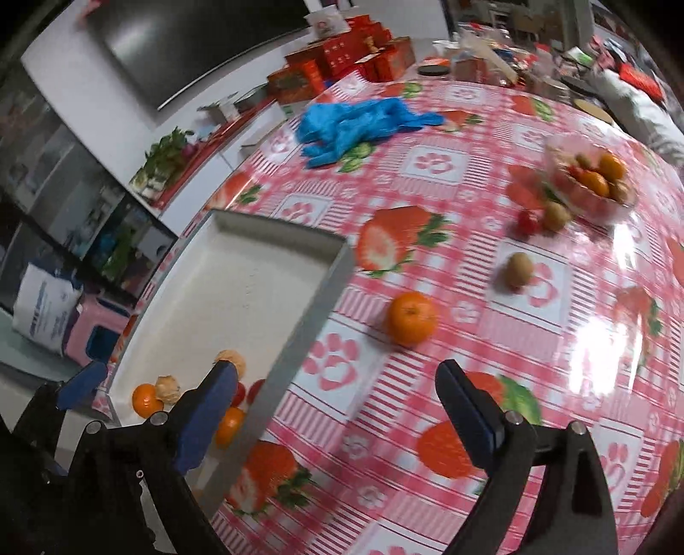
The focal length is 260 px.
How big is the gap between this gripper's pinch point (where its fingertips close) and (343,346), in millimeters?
71

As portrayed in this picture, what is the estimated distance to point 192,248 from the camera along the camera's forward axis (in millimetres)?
295

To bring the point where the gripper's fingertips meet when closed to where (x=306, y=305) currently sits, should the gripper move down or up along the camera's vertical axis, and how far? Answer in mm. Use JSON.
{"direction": "up", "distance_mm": 25}

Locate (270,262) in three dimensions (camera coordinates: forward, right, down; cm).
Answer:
(26.1, -6.5, -3.0)

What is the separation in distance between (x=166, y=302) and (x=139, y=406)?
13.6cm

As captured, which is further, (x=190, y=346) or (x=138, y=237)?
(x=138, y=237)

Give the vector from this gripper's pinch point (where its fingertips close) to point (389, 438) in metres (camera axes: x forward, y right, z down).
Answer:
(0.027, 0.036, 0.063)

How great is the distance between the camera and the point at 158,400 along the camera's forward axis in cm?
21.1

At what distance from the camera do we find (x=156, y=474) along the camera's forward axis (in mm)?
45

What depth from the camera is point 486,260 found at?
0.191 metres

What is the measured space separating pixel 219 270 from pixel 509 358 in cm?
29.8

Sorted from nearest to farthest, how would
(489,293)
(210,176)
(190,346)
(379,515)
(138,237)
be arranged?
(379,515) < (489,293) < (190,346) < (138,237) < (210,176)

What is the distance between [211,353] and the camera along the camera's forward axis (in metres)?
0.235

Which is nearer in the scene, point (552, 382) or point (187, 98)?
point (552, 382)

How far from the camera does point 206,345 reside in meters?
0.242

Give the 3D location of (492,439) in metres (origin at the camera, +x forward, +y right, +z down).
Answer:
(0.061, 0.049, 0.045)

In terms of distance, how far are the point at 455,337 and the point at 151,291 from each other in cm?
34.0

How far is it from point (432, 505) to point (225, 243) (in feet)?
1.117

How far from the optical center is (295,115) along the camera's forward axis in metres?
0.368

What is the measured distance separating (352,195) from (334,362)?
0.182 metres

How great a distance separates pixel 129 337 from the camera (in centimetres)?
24.9

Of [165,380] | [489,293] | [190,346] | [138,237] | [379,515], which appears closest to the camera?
[379,515]

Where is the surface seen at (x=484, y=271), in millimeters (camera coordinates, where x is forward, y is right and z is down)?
(188, 121, -17)

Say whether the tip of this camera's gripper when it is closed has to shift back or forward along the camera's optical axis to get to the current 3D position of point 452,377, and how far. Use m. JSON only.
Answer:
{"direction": "back", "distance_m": 0.036}

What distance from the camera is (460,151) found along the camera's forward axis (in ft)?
0.858

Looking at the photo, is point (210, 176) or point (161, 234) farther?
point (210, 176)

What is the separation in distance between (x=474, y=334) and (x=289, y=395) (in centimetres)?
14.8
